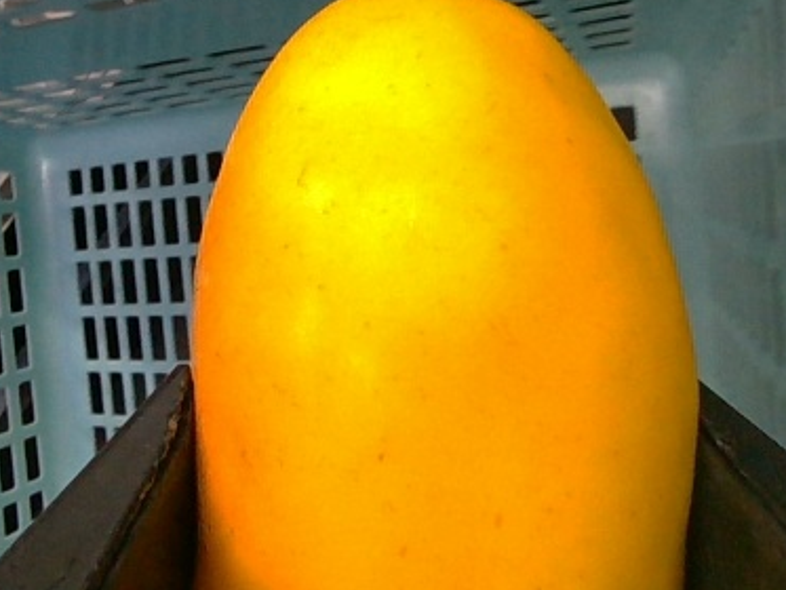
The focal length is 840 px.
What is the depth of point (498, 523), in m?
0.070
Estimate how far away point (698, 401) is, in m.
0.082
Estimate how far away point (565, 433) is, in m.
0.071
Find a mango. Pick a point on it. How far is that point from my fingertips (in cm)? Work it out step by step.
Where the fingertips would meet: pixel (406, 386), depth ≈ 10.0 cm
Mango: pixel (435, 315), depth ≈ 7.1 cm
Forward = object depth - fingertip depth = 7.1 - 10.0 = -2.9 cm
Right of the fingertips ≈ 0.0 cm
Down from the fingertips ≈ -1.3 cm
Straight-line distance = √(forward² + right² + down²) = √((-2.9)² + 0.0² + (-1.3)²) = 3.2 cm
